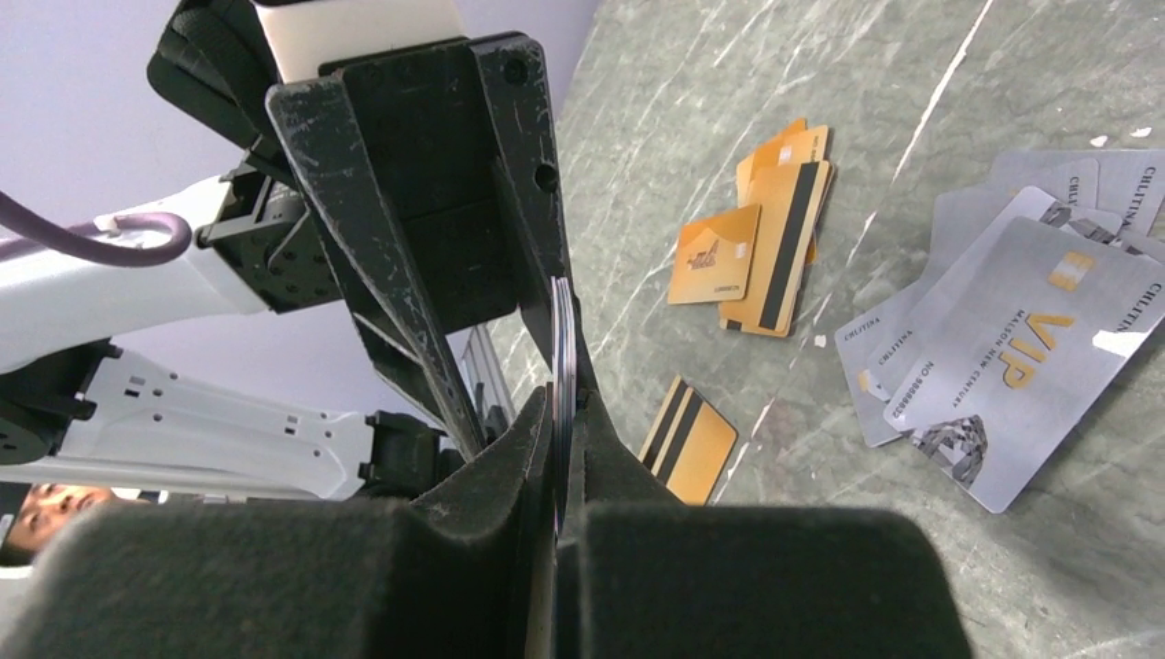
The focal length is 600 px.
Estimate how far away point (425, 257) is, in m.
0.207
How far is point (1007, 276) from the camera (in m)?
0.199
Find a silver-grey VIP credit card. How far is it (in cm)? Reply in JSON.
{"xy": [1057, 312], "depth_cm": 18.3}
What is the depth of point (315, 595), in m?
0.030
